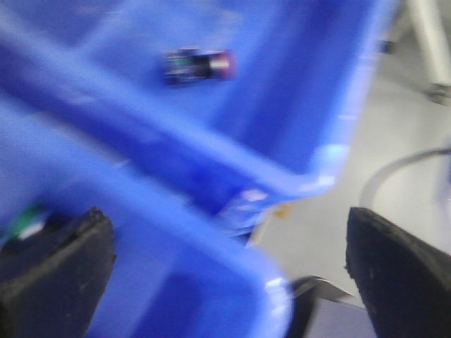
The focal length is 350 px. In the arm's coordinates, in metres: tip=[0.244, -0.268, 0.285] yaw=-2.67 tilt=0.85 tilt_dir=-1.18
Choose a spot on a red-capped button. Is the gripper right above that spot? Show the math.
Red-capped button: pixel (199, 65)
Where the gripper would land: (190, 309)
Gap right in the image ≈ -0.008 m, after correcting for the viewing angle (in raw pixels, the point is right of the landing spot)
Gap up in the image ≈ 0.251 m
Image right, in the arm's axes = (cos(yaw), sin(yaw)) = (cos(-2.67), sin(-2.67)) = (-0.891, -0.454)
Image up, in the arm's axes = (-sin(yaw), cos(yaw)) = (0.454, -0.891)
Move = gap right × image right + gap up × image up = -0.008 × (-0.891, -0.454) + 0.251 × (0.454, -0.891) = (0.121, -0.220) m
New position = tip + move = (0.244, -0.268) + (0.121, -0.220) = (0.365, -0.488) m
Distance to move = √(0.121² + (-0.220)²) = 0.251 m
Lined up (within 0.02 m)? 0.251 ≥ 0.02, so no
